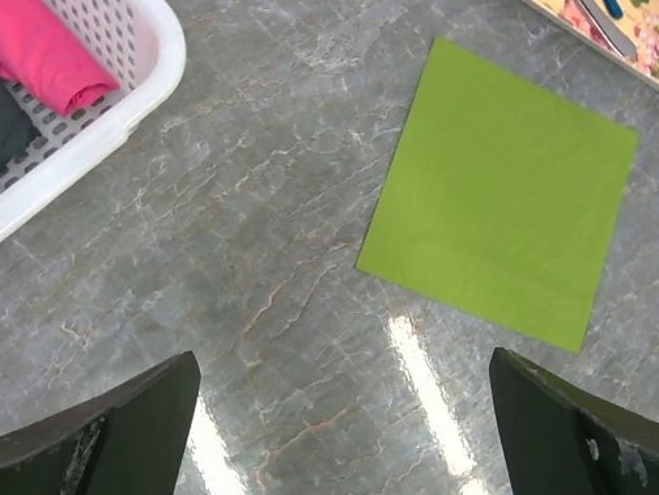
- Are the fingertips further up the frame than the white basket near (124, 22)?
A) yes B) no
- B
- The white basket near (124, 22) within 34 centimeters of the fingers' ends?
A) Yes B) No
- A
